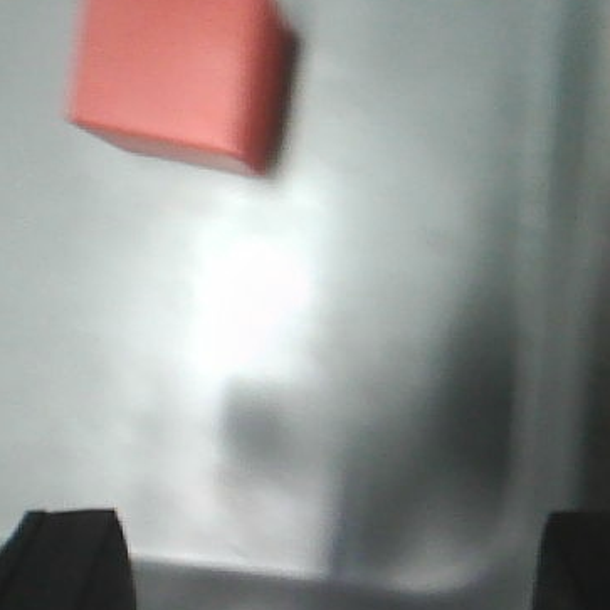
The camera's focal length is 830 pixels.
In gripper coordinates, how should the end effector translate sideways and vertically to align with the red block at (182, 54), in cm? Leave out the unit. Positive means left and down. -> 2.7, -6.6
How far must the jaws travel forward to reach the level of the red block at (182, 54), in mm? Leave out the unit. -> 78
